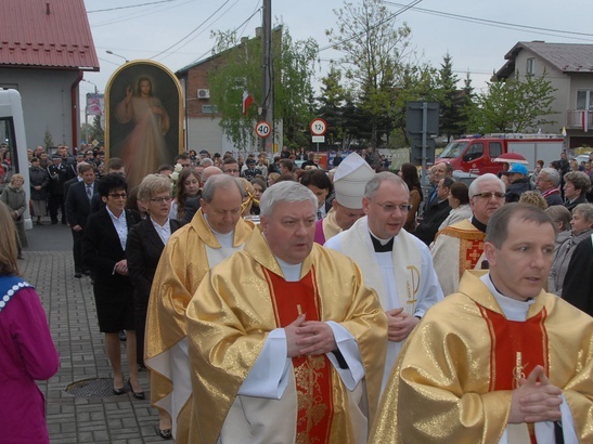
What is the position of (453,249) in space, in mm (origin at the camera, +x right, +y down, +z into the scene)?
(1176, 207, 5595)

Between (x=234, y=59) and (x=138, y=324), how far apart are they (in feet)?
106

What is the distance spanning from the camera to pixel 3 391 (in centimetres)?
323

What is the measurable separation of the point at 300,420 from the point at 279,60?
3182 cm

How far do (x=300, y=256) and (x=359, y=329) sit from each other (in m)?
0.45

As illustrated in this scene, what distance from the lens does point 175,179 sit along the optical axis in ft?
31.3

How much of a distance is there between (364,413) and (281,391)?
65cm

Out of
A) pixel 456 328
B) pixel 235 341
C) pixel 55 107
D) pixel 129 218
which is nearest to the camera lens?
pixel 456 328

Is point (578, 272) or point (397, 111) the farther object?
point (397, 111)

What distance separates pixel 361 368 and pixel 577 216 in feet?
11.0

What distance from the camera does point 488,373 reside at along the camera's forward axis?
2.76m

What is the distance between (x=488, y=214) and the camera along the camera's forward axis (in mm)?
5503

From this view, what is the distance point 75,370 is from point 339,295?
14.8 feet

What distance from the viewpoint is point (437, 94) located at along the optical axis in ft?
125

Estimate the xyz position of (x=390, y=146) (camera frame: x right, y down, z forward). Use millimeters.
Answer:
(6153, -4909, 48974)

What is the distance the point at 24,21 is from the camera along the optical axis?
89.2 feet

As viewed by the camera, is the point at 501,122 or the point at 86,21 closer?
the point at 86,21

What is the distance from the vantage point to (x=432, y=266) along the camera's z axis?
14.9ft

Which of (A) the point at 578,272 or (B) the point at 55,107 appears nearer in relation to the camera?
(A) the point at 578,272

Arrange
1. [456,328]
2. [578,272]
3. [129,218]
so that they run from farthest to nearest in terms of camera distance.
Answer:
[129,218]
[578,272]
[456,328]

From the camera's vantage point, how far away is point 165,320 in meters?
5.02

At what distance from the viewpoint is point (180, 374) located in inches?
199

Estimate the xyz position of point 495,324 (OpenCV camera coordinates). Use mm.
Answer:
(748, 384, 2798)
